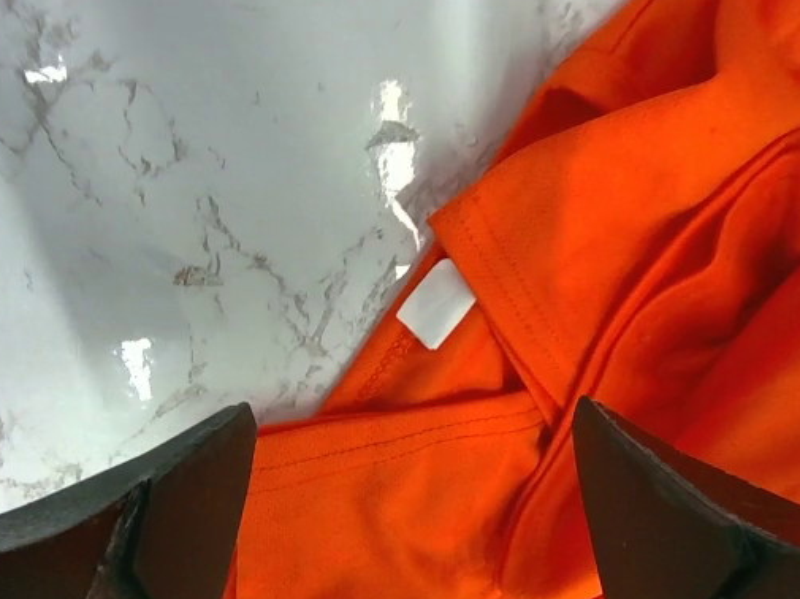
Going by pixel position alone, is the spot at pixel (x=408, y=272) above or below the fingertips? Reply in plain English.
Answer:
In the camera image, the spot at pixel (x=408, y=272) is above the fingertips.
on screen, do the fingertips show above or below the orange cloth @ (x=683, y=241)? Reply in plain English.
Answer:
In the photo, the fingertips are below the orange cloth @ (x=683, y=241).
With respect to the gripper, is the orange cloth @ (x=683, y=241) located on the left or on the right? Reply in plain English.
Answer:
To center on the orange cloth, the arm must translate right.
